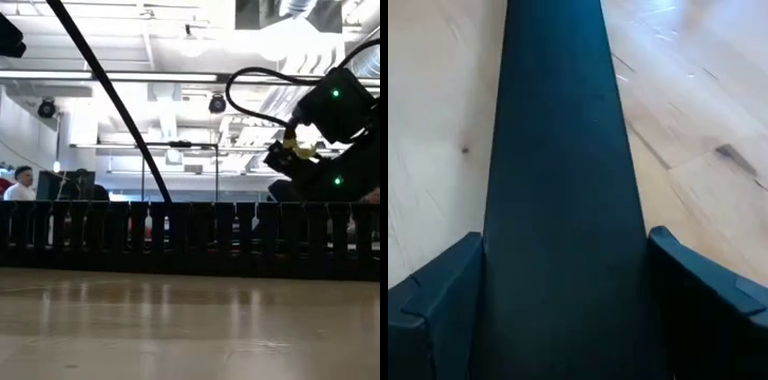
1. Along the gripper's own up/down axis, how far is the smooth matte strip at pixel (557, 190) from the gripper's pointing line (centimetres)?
up 1.9
